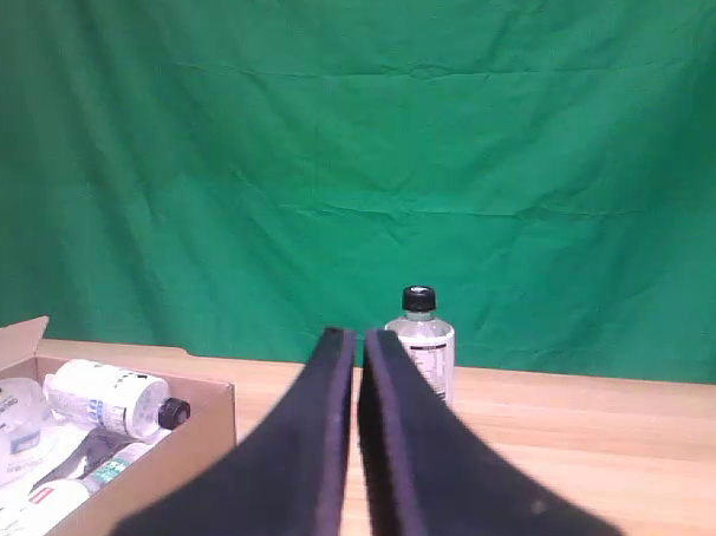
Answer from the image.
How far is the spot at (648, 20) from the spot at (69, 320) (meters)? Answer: Roughly 1.201 meters.
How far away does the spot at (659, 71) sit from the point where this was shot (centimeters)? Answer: 92.4 centimeters from the camera.
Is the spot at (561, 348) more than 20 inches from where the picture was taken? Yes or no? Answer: Yes
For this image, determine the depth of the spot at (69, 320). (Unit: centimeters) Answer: Somewhere near 121.0 centimeters.
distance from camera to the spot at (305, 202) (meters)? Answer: That's 1.095 meters.
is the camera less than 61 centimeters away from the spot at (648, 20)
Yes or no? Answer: No
